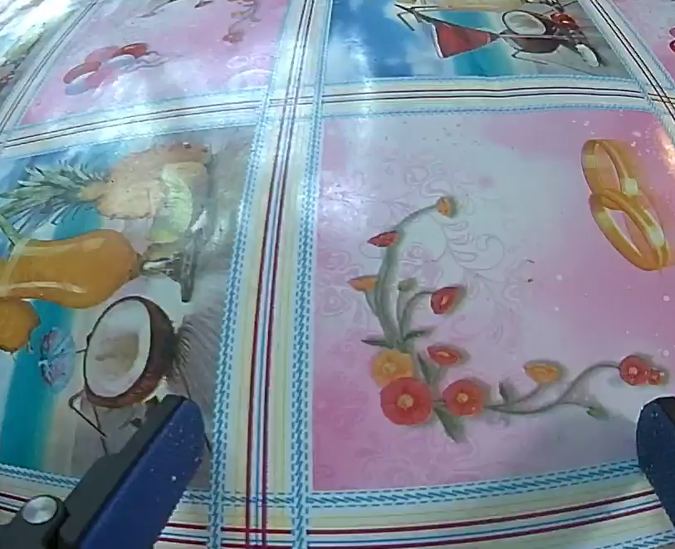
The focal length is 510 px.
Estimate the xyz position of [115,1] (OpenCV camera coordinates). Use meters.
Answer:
(-0.146, -0.167, 0.268)

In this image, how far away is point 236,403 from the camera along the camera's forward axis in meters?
0.121

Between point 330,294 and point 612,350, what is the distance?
75 millimetres

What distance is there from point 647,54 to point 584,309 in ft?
0.481

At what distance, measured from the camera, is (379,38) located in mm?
203

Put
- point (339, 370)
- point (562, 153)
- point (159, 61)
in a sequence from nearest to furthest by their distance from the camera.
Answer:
point (339, 370) < point (562, 153) < point (159, 61)

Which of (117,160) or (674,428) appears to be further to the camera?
(117,160)

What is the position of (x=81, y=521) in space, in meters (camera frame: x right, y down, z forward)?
(-0.041, 0.038, 0.066)

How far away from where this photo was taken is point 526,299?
127mm

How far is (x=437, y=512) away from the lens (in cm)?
10.1

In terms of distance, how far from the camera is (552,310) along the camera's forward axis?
124 mm

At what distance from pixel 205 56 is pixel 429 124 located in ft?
0.363

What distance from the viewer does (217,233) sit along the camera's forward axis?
0.152 m

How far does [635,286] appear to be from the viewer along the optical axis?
0.406 feet

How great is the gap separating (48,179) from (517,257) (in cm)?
17.3

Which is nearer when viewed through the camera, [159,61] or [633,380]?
[633,380]

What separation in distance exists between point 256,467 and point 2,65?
289mm

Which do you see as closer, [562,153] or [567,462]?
[567,462]

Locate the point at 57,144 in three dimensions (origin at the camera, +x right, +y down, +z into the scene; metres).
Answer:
(-0.120, -0.052, 0.188)

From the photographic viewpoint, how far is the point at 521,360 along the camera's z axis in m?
0.118

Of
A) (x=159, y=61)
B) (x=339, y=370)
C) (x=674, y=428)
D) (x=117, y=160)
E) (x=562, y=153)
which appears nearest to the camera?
(x=674, y=428)

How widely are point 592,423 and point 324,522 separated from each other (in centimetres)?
6.6

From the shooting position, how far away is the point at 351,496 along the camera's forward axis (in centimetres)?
10.6
